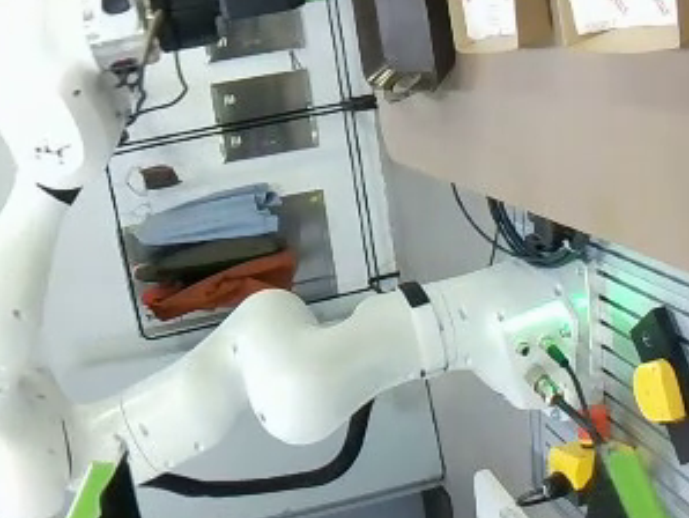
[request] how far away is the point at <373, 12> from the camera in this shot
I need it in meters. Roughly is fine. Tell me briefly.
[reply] The point at <373, 12> lies at roughly 1.01 meters from the camera.
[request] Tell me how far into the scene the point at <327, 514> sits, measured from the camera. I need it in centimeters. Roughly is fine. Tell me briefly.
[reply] In camera coordinates, the point at <327, 514> has a depth of 454 centimeters.
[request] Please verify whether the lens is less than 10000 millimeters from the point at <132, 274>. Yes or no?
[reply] Yes
